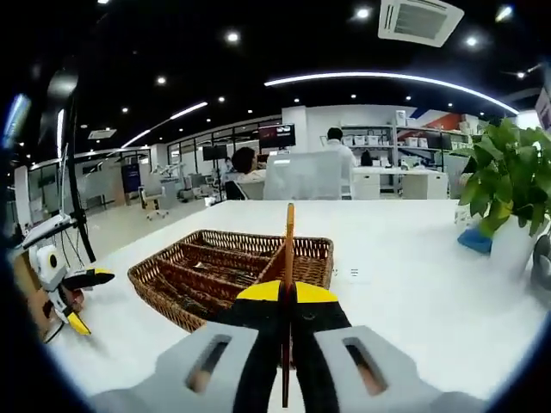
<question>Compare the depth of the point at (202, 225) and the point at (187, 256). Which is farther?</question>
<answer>The point at (202, 225).</answer>
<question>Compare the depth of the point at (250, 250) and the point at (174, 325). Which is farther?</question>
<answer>The point at (250, 250).</answer>
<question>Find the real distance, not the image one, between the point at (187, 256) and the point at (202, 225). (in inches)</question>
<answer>7.3 in.</answer>
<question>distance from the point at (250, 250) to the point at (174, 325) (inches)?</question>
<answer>7.8 in.</answer>
